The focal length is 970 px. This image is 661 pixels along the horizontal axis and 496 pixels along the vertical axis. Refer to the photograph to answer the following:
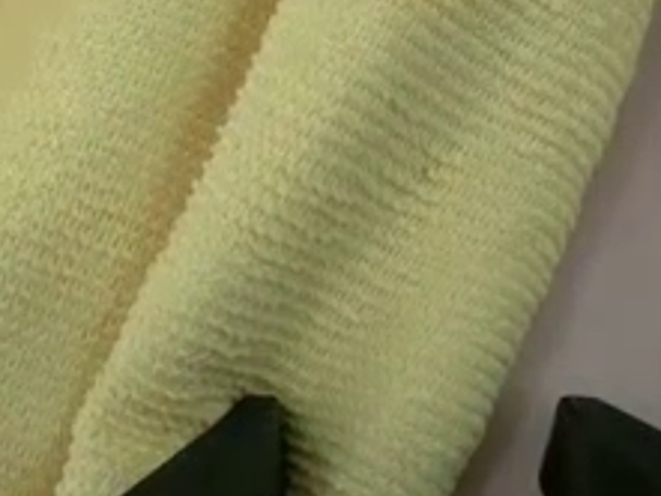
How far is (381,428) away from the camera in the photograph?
0.331ft

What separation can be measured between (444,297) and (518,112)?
0.022 meters

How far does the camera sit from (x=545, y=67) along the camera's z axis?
0.345 ft

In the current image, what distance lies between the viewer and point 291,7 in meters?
0.107

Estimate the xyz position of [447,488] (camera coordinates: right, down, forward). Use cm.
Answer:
(1.2, 2.5, 10.2)

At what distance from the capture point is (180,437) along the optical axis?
10.4 centimetres

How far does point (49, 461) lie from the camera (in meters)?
0.107

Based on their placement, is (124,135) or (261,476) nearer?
(261,476)

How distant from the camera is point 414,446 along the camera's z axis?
100 millimetres

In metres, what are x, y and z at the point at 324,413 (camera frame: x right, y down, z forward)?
(-0.001, 0.018, 0.102)

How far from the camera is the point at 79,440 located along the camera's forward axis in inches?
4.13

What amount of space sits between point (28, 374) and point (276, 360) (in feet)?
0.092

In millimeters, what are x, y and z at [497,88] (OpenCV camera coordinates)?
(18, -17, 105)

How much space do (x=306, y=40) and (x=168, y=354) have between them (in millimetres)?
37

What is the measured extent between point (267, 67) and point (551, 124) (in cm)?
3.1

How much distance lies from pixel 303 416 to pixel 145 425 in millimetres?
17

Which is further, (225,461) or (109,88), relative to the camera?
(109,88)

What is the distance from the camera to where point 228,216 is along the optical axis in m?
0.102

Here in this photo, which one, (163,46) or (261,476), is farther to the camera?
(163,46)

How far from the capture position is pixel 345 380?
10.3cm
